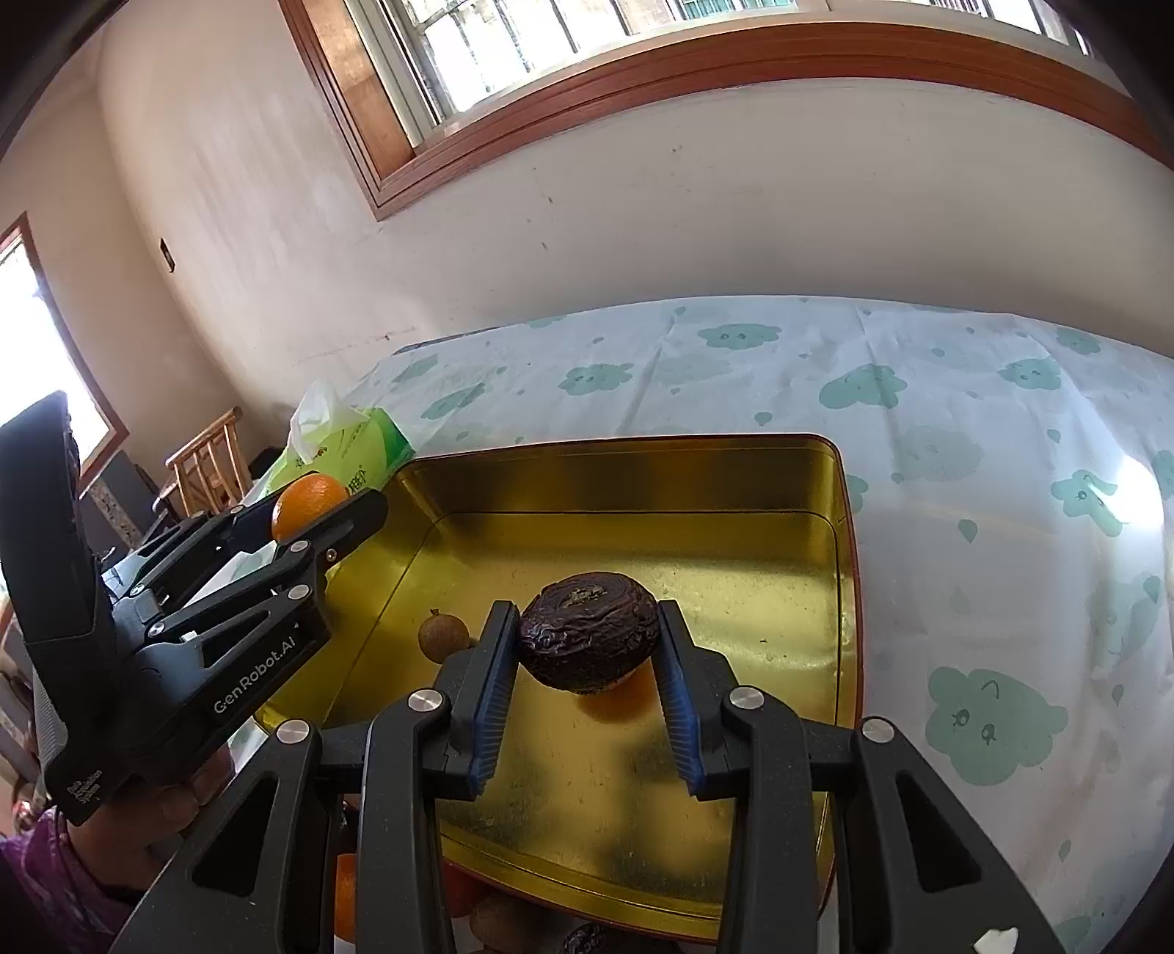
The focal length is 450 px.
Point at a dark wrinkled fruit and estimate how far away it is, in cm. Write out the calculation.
Position in the image: (588, 627)
Edge pixels: (519, 632), (658, 632)
Span in the image = 658 - 519 = 139 px
True span ~ 3.4 cm
Depth = focal length * true span / span in the image = 450 * 3.4 / 139 = 11.0 cm
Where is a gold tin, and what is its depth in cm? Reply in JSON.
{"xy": [585, 820], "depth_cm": 13.4}
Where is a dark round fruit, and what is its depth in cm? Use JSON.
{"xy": [442, 634], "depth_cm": 19.1}
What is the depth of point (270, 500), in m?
0.163
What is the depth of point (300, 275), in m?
0.903
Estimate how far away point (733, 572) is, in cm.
19.0
